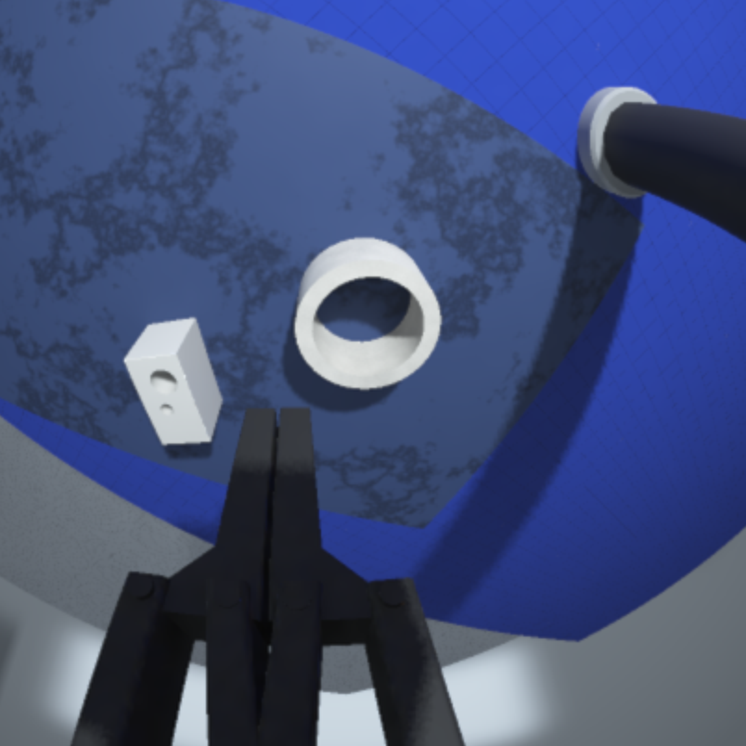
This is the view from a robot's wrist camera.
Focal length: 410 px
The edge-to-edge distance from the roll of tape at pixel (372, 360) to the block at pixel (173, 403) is 8 cm.
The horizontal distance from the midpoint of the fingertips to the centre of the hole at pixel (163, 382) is 14 cm.
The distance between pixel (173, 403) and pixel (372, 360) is 15 cm.
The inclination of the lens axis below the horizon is 55 deg.
